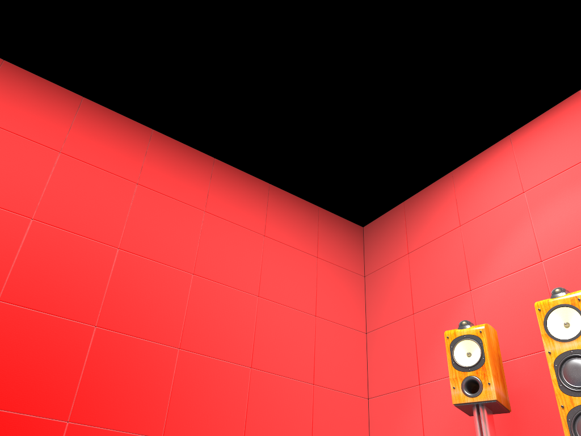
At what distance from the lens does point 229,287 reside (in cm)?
340

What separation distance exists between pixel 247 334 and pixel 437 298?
51.9 inches

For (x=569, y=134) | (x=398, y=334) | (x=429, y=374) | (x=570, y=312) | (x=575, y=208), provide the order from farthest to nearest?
(x=398, y=334)
(x=429, y=374)
(x=569, y=134)
(x=575, y=208)
(x=570, y=312)

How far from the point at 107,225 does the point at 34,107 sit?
2.90 ft

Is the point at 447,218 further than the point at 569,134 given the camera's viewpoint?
Yes

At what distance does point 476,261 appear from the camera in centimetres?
329

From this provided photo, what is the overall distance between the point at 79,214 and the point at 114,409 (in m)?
1.14

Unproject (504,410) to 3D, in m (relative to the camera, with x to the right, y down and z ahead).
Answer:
(1.01, 0.91, 2.37)

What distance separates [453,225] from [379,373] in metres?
1.20

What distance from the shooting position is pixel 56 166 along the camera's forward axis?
306cm

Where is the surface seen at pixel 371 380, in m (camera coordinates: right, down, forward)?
(0.60, 1.19, 3.70)

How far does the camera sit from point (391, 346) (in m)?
3.67

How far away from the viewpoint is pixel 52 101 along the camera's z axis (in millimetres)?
3244

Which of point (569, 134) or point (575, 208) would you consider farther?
point (569, 134)

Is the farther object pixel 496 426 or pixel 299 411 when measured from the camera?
pixel 299 411

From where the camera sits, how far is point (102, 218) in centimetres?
309

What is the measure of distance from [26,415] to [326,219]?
2608mm

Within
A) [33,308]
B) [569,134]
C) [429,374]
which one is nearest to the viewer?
[33,308]

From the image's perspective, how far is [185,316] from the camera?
10.2 ft

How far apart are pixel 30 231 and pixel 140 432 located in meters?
1.26

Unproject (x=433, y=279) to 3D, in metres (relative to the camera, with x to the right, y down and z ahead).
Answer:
(1.01, 0.44, 3.56)

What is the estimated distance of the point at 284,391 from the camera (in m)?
3.29

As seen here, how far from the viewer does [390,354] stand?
364cm
